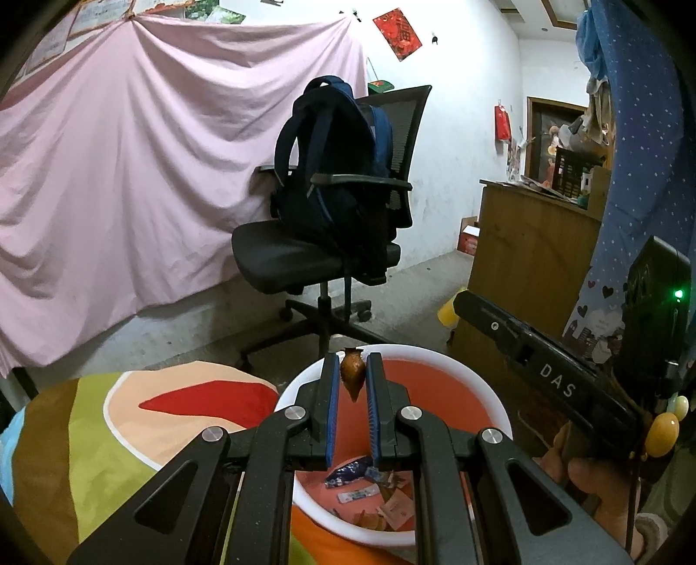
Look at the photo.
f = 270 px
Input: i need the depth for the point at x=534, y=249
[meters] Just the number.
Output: 0.629
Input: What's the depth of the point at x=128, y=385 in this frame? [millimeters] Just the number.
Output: 222
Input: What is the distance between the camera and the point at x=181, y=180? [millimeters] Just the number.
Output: 727
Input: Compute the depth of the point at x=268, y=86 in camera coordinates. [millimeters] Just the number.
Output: 751
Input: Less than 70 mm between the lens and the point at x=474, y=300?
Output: No.
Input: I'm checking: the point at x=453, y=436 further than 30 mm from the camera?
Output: Yes.
